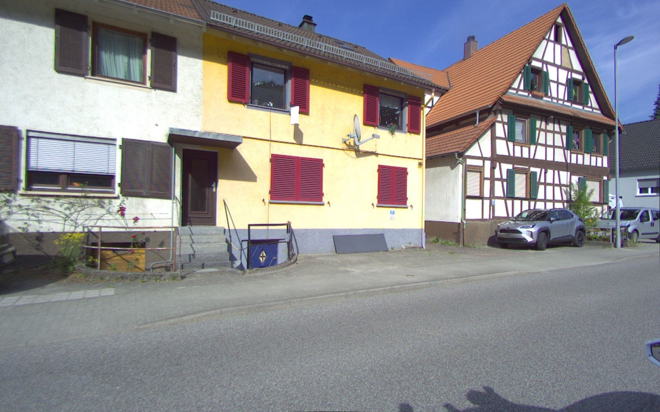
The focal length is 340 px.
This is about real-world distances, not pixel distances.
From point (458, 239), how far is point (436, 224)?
137 cm

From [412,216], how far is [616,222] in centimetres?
1094

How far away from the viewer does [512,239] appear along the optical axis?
1293cm

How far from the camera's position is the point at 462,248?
13156 mm

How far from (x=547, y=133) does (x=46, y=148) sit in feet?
63.4

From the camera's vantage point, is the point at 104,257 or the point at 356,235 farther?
the point at 356,235

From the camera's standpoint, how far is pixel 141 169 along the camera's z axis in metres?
7.96

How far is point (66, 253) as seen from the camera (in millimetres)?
7214

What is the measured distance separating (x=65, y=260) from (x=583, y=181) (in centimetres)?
2013

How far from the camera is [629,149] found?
27.4m

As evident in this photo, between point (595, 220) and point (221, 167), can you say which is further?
point (595, 220)

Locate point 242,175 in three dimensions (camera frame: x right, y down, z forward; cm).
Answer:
(-244, -85, 919)

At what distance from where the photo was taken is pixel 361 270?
7.64 meters

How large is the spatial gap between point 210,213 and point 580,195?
17.2 metres

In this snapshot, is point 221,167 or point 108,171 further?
point 221,167

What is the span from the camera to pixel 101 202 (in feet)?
25.2

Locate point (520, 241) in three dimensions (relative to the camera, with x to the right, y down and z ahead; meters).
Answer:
(7.14, 1.20, 12.84)

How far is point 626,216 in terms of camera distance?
1611 cm

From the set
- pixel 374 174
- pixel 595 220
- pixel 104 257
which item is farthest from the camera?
pixel 595 220

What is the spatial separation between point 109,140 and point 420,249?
9255 mm

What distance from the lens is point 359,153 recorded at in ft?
36.1

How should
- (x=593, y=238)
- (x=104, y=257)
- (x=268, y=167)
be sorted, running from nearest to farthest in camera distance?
(x=104, y=257) → (x=268, y=167) → (x=593, y=238)

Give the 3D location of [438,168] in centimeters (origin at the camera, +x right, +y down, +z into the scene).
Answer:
(475, -173, 1518)
